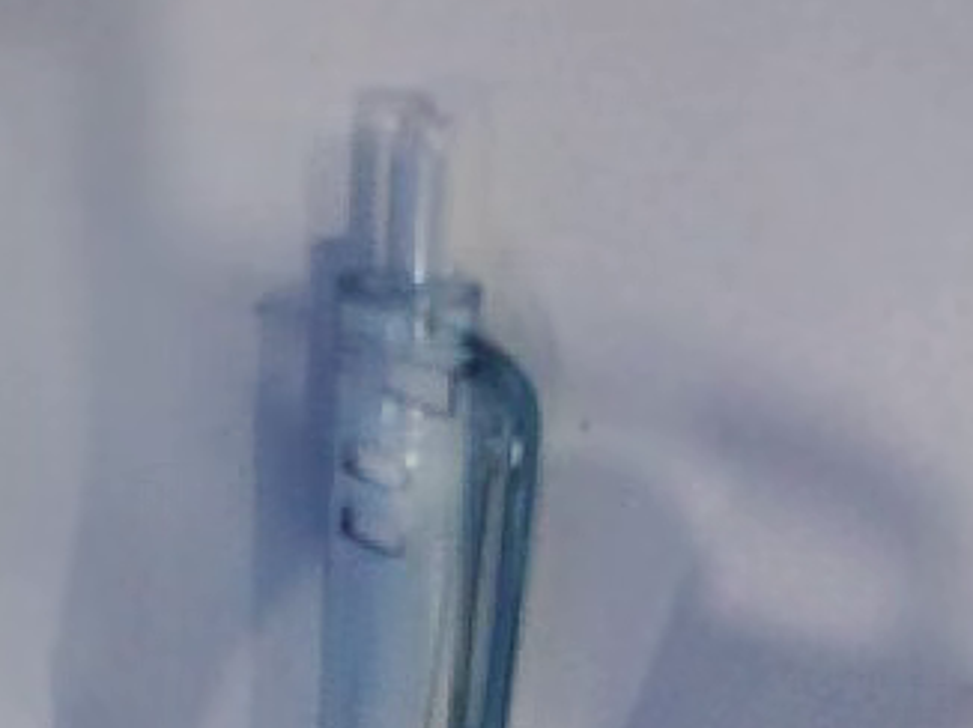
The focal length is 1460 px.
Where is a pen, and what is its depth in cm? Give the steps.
Location: (434, 463)
Endpoints: (321, 716), (506, 724)
Apparent size = √((506 − 321)² + (724 − 716)²) = 185 px
Physical size ≈ 1.5 cm
Depth = focal length × physical size ÷ apparent size = 1460 × 1.5 ÷ 185 = 11.8 cm
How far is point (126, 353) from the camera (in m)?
0.12
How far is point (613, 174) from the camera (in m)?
0.11
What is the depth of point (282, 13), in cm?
10.6
